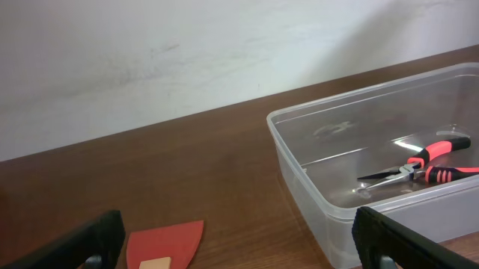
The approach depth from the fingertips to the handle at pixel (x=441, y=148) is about 21.5 centimetres.
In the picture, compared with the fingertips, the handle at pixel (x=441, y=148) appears higher.
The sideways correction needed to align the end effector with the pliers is 21.6 centimetres to the right.
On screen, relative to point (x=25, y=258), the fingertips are higher.
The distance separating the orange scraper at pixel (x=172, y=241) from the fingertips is 23.2 centimetres.
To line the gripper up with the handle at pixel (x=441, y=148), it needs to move 27.3 centimetres to the right.
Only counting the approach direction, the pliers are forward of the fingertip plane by 18.7 centimetres.
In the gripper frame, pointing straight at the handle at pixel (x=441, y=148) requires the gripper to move down.
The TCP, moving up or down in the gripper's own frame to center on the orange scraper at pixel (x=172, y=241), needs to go 17.1 centimetres down.
